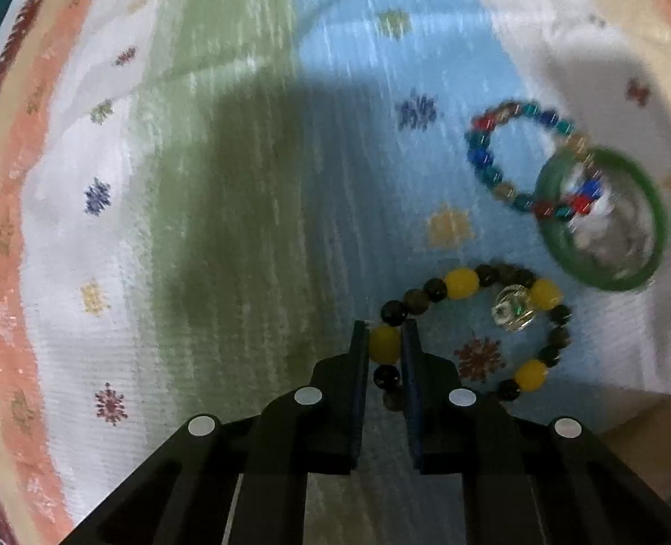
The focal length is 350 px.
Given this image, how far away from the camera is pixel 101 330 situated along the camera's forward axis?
153mm

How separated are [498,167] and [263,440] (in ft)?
0.46

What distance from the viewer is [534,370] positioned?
12.1cm

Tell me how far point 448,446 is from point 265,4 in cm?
24.2

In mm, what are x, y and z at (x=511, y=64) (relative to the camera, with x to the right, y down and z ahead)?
(90, -110, 140)

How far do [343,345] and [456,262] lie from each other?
0.190 feet

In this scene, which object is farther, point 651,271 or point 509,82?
point 509,82

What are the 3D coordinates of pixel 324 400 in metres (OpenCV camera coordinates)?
(-0.003, 0.031, 0.080)

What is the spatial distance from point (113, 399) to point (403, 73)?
22.6 centimetres

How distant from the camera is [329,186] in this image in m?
0.15

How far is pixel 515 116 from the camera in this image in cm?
13.8

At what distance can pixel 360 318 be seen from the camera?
0.456 ft

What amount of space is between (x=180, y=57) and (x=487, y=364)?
0.792 feet

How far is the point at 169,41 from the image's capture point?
17.5 centimetres

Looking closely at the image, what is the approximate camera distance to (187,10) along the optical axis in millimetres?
177

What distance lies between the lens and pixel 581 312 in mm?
126

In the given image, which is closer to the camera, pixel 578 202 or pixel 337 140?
pixel 578 202

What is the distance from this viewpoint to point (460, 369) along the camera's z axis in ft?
0.43

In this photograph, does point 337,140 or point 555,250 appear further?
point 337,140

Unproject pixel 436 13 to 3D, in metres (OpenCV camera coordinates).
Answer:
(0.052, -0.147, 0.149)

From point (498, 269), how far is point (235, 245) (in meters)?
0.11
